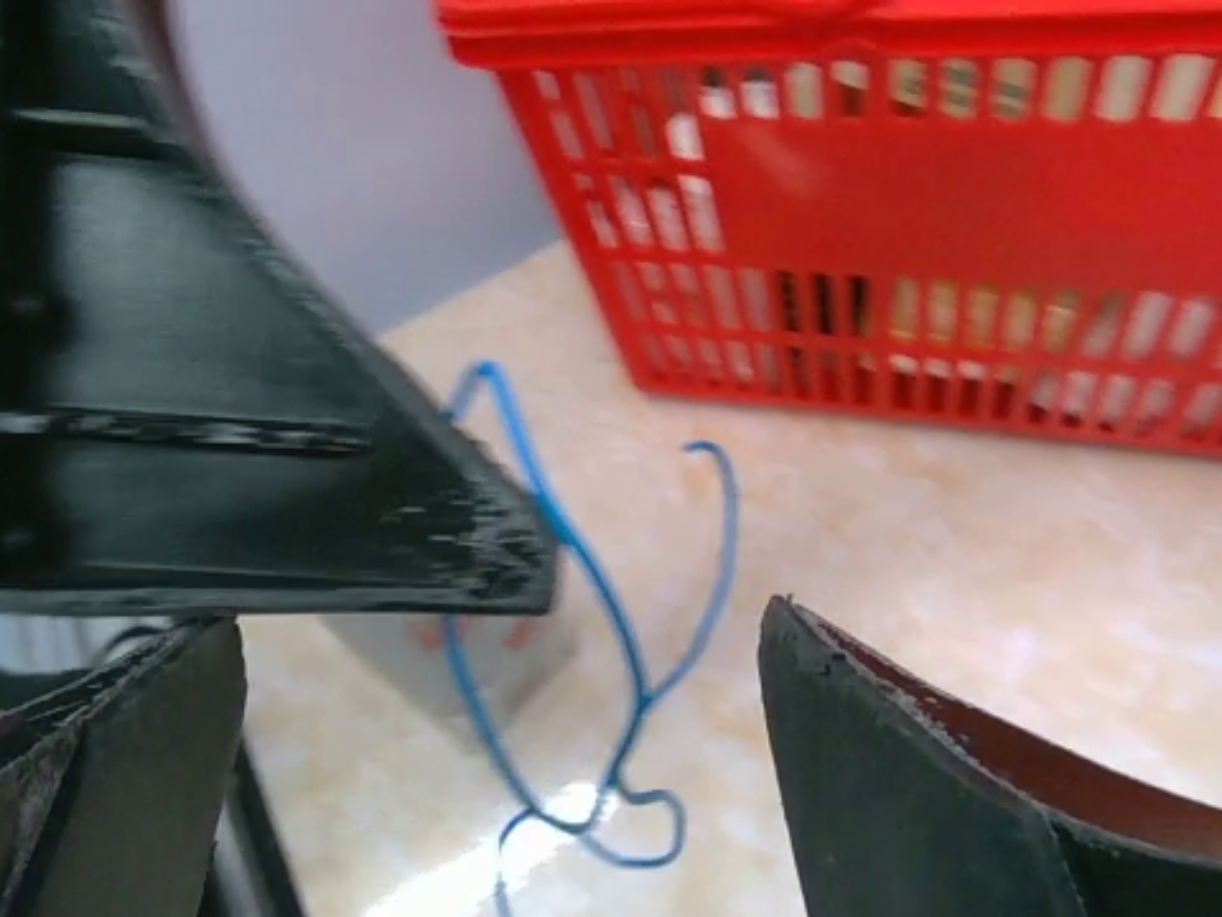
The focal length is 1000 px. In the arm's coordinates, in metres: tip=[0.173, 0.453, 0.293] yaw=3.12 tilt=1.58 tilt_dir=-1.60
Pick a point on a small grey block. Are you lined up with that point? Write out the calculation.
Small grey block: at (492, 650)
Spot straight below the gripper: (504, 627)
Gap right in the image ≈ -0.065 m
Gap up in the image ≈ 0.150 m, ignoring height (the point only appears below the landing spot because of the viewpoint)
Image right, in the arm's axes = (cos(yaw), sin(yaw)) = (cos(3.12), sin(3.12)) = (-1.000, 0.022)
Image up, in the arm's axes = (-sin(yaw), cos(yaw)) = (-0.022, -1.000)
Move = gap right × image right + gap up × image up = -0.065 × (-1.000, 0.022) + 0.150 × (-0.022, -1.000) = (0.062, -0.151) m
New position = tip + move = (0.173, 0.453) + (0.062, -0.151) = (0.235, 0.302) m
Distance to move = √(0.062² + (-0.151)²) = 0.163 m
Lined up (within 0.02 m)? 0.163 ≥ 0.02, so no
